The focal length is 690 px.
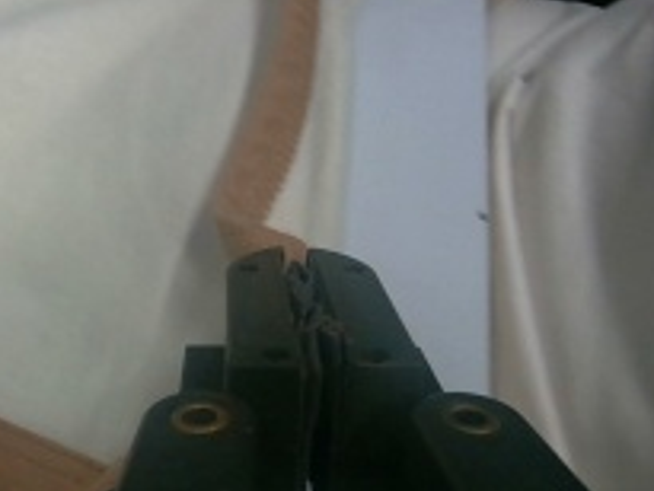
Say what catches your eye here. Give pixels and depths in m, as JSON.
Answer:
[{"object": "trim strip", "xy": [266, 145], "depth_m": 0.160}]

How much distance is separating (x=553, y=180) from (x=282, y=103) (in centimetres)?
8.2

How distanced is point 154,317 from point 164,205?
2.7cm

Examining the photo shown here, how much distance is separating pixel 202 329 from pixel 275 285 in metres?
0.041

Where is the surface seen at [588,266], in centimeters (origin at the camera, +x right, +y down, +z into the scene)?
(6.5, 0.6, 18.5)

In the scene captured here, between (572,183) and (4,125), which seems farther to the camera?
(572,183)

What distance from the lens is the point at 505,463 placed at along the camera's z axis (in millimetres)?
66

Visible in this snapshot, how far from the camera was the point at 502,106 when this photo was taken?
22.1cm

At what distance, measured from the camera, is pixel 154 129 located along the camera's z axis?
0.159 meters

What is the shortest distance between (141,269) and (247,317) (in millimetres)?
58

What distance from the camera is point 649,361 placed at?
167mm

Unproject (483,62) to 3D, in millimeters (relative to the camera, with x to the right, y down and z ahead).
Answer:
(41, -49, 198)

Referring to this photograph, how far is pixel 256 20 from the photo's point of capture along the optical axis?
184mm

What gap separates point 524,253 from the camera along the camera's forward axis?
0.187m

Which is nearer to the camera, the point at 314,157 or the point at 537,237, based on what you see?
the point at 314,157

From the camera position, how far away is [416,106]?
0.183 metres

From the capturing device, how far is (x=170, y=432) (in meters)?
0.068

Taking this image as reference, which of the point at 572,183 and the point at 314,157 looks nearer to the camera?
the point at 314,157
